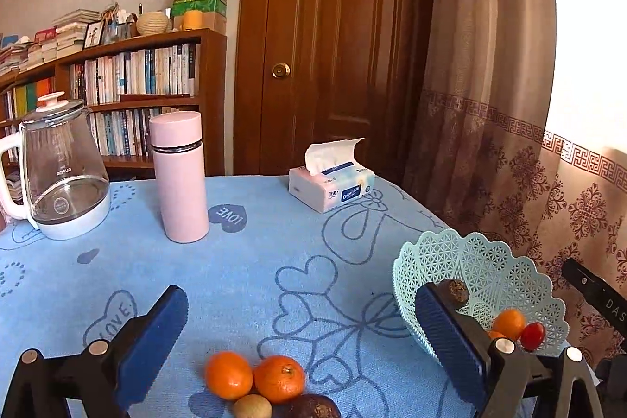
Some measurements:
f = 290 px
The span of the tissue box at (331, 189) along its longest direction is 15.1 cm.
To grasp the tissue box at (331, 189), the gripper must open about 6.5 cm.
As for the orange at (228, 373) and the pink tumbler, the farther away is the pink tumbler.
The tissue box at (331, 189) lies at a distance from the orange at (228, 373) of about 31.7 cm.
